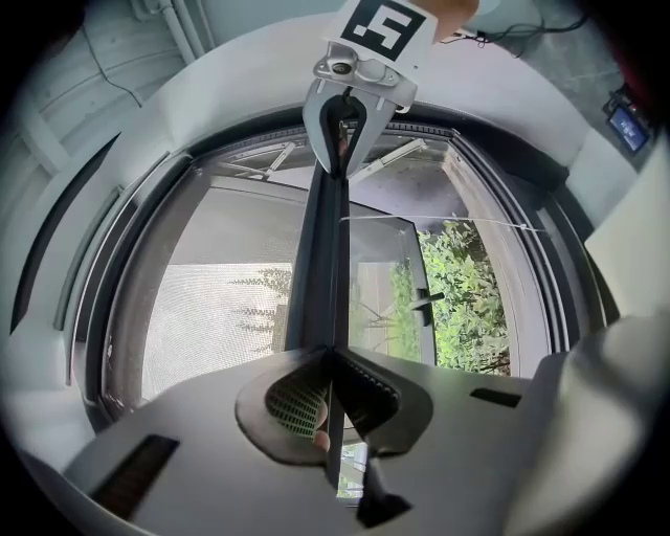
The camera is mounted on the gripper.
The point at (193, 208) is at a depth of 37.0 centimeters.
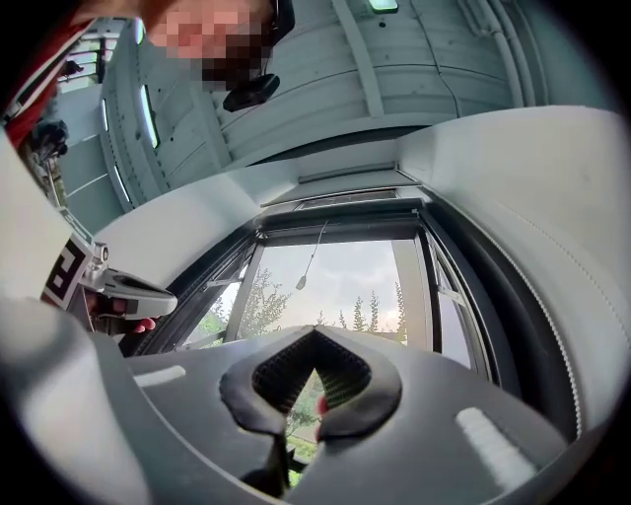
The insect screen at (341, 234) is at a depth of 55.3 centimeters.
